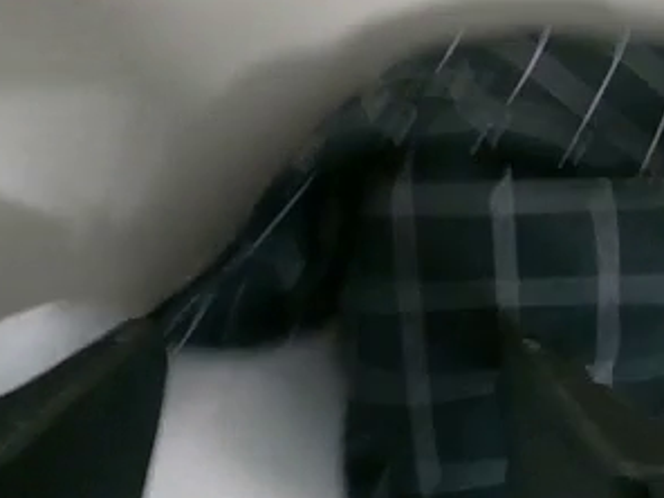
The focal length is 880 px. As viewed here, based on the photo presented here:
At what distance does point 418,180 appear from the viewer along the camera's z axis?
0.506 ft

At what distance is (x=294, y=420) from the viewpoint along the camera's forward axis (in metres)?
0.21

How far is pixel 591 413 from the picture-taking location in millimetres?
100

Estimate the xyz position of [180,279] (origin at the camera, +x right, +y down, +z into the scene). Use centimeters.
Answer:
(-2.8, 0.6, 16.7)

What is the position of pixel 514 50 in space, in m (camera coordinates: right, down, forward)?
(0.038, -0.041, 0.183)

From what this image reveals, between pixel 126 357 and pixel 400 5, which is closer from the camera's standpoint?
pixel 126 357

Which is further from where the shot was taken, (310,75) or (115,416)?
(310,75)

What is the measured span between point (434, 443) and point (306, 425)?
0.07 meters

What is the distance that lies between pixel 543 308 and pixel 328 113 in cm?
5.9

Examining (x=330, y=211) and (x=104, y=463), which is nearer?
(x=104, y=463)

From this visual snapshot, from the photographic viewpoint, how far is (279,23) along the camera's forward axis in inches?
6.22

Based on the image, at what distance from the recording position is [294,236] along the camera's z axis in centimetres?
16.2

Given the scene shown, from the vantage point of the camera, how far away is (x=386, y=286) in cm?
15.6

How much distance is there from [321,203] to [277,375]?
55 millimetres

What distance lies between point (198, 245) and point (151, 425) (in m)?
0.04

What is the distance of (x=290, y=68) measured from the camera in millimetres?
164

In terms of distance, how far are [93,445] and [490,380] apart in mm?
70

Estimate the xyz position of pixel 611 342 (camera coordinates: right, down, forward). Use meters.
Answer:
(0.048, 0.016, 0.151)

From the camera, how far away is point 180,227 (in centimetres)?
16.2

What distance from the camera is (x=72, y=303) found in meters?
0.15

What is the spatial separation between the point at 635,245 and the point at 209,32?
0.08 meters
